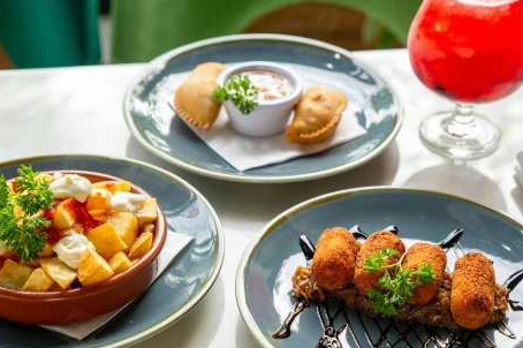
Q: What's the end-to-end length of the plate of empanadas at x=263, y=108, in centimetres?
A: 25.0 cm
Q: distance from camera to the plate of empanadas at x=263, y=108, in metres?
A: 1.258 m
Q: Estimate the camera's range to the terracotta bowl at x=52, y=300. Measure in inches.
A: 40.1 in
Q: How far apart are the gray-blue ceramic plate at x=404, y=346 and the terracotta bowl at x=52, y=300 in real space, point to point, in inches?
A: 10.2 in
